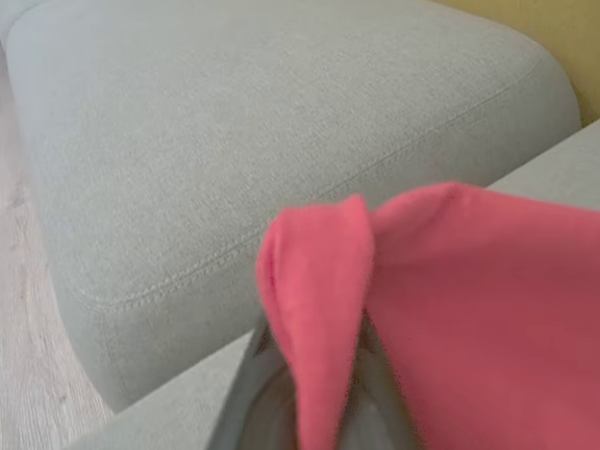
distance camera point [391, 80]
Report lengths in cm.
Approx. 50.0 centimetres
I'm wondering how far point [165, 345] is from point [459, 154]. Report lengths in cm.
Approx. 31.2 centimetres
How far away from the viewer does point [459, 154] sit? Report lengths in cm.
Approx. 47.4 centimetres
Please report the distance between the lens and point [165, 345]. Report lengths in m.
Approx. 0.412 metres
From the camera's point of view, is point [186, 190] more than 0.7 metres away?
No
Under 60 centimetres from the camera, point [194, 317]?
Yes
